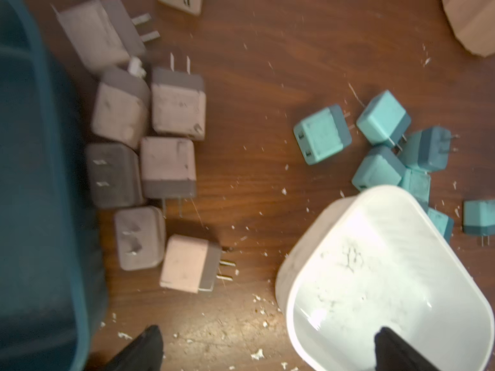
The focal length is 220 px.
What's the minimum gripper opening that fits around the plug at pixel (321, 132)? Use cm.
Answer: approx. 5cm
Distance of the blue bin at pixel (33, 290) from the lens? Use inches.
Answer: approx. 7in
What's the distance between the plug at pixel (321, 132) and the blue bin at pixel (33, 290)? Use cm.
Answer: approx. 27cm
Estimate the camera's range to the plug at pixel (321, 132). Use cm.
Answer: approx. 21cm
